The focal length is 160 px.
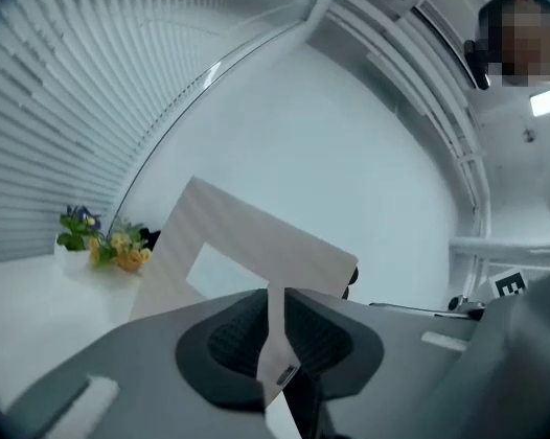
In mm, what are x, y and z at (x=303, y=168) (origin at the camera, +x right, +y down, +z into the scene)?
(167, -294, 875)

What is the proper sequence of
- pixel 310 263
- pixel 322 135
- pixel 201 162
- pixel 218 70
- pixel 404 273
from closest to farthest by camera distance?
pixel 310 263 → pixel 218 70 → pixel 201 162 → pixel 322 135 → pixel 404 273

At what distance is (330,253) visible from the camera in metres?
0.163

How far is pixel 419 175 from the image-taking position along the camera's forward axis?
1.214 m

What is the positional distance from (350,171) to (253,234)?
1005mm

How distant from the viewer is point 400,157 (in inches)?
44.41

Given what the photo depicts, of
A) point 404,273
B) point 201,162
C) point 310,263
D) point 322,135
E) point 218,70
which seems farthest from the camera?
point 404,273

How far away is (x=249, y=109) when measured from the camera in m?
0.785

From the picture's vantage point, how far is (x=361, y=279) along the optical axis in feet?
3.183

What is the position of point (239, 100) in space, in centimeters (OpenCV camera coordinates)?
(-20.8, -68.9, 76.6)

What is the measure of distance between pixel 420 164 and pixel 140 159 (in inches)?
85.47

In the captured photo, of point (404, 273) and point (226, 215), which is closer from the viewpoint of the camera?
point (226, 215)

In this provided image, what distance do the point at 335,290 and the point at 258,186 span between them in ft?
2.337

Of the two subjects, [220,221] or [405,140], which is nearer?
[220,221]

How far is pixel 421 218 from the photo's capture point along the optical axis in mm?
1199

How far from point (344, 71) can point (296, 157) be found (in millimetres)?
1093

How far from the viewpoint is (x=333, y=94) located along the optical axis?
0.948 meters

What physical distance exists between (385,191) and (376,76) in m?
1.355

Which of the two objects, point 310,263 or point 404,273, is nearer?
point 310,263

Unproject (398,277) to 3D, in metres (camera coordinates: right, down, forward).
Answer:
(1.038, 0.506, 1.089)

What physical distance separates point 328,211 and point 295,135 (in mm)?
503

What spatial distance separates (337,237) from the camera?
36.39 inches

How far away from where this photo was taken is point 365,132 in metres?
1.014
